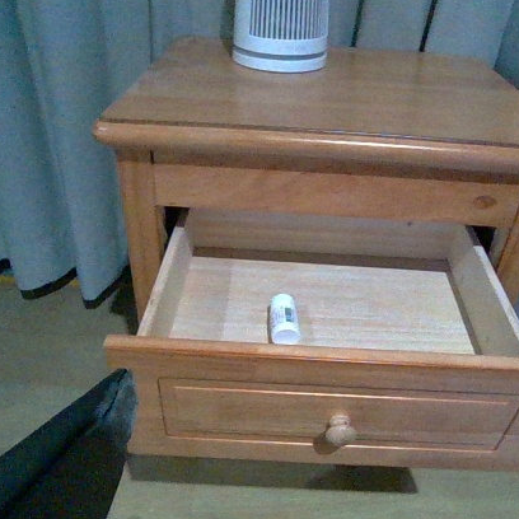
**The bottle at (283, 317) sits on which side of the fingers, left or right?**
To line up with the bottle at (283, 317), the gripper must shift left.

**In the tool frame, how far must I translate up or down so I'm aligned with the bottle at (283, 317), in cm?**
The TCP, moving up or down in gripper coordinates to center on the bottle at (283, 317), needs to go 22.0 centimetres down.

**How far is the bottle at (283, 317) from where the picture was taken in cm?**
The range from the camera to the bottle at (283, 317) is 52.1 centimetres.

